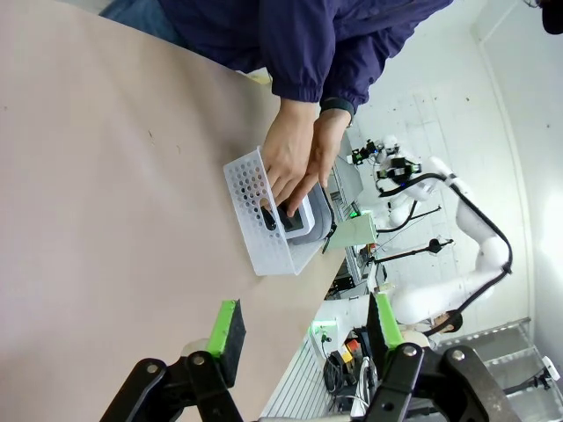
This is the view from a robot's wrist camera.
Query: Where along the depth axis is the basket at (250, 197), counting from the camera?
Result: Approximately 50.0 cm.
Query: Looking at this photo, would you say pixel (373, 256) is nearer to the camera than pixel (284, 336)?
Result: Nope.
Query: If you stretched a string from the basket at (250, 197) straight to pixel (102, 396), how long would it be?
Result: Approximately 35.7 cm.
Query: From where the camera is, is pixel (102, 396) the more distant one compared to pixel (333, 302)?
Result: Nope.
